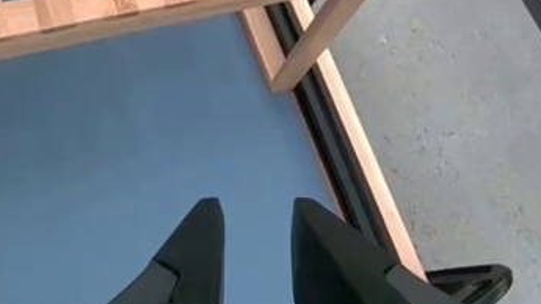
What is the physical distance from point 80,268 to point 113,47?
0.559ft

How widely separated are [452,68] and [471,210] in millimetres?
429

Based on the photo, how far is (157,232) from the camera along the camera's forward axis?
13.81 inches

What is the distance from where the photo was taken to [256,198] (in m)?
0.380

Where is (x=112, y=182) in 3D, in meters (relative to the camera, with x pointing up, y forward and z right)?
(-0.022, 0.352, -0.113)

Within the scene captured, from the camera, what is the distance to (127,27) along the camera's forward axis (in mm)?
220

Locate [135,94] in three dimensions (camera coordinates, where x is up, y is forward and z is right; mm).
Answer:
(44, 378, -104)

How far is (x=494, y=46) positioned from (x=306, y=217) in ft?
5.599

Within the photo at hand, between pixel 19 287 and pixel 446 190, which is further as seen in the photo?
pixel 446 190

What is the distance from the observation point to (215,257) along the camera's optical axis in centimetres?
7.7

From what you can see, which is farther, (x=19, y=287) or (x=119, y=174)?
(x=119, y=174)

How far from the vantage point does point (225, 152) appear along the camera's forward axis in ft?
1.261

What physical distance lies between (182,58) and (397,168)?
1.076 metres

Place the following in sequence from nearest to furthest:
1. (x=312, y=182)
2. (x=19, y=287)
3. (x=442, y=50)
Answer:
(x=19, y=287)
(x=312, y=182)
(x=442, y=50)

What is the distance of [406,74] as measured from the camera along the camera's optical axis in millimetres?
1498

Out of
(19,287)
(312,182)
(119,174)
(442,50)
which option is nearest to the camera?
(19,287)

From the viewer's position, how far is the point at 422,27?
5.155ft

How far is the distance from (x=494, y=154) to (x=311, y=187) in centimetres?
124.3

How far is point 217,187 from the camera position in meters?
0.374

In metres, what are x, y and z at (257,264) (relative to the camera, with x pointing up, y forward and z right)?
(-0.080, 0.365, -0.010)

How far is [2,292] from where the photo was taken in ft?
1.007

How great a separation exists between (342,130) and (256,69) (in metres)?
0.085

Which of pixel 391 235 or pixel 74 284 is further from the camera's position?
pixel 391 235
